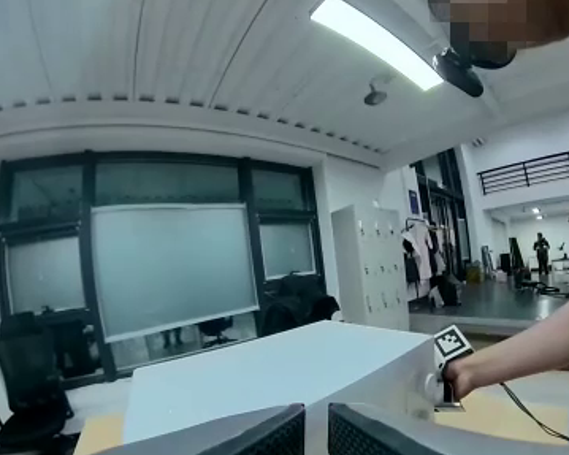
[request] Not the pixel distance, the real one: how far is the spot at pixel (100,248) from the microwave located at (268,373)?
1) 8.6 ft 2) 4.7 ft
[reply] 1
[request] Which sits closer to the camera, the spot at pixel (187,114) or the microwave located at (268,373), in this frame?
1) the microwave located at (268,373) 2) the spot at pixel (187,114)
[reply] 1
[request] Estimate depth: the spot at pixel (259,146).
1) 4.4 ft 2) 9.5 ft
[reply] 2
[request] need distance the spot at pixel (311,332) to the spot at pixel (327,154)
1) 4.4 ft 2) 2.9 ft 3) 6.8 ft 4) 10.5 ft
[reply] 4
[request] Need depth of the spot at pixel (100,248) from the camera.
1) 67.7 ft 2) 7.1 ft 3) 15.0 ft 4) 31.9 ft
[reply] 2
